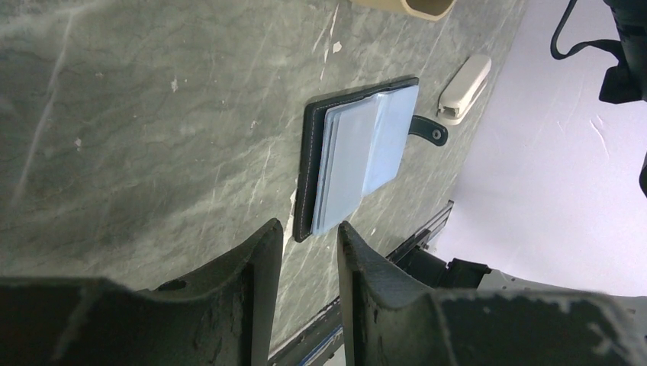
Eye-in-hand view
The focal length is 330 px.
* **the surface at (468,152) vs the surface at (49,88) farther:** surface at (468,152)
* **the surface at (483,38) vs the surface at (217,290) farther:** surface at (483,38)
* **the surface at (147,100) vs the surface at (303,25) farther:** surface at (303,25)
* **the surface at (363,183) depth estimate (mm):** 279
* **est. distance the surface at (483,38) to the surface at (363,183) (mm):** 320
